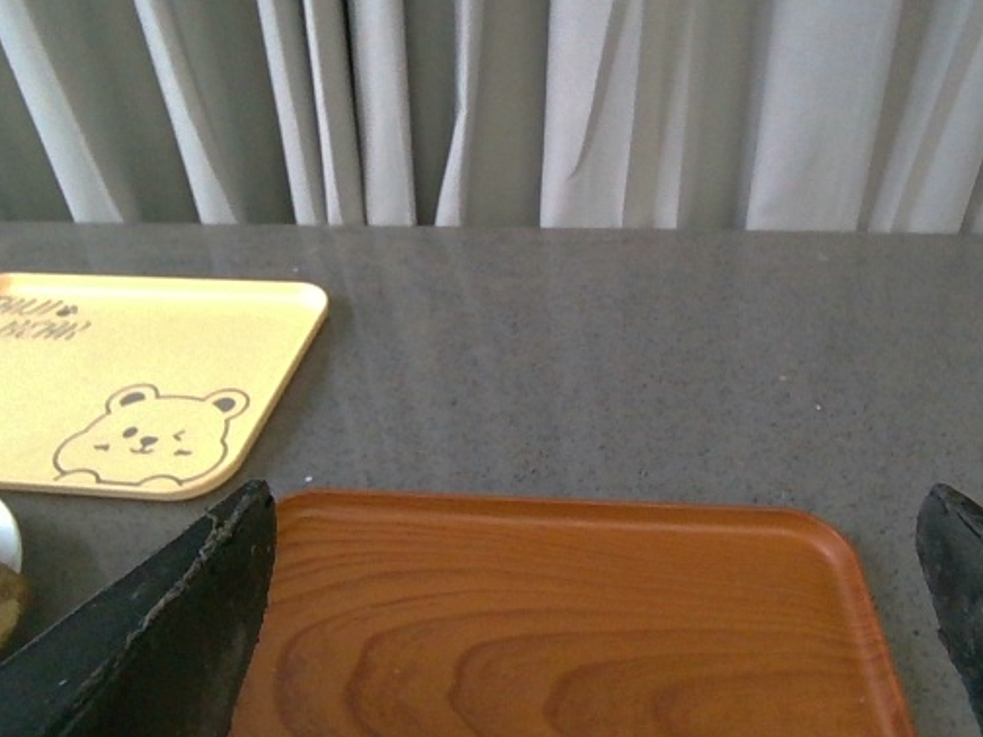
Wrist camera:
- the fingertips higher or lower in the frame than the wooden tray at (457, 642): Higher.
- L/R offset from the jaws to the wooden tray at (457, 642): 4.3 cm left.
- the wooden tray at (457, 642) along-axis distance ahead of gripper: 15.6 cm.
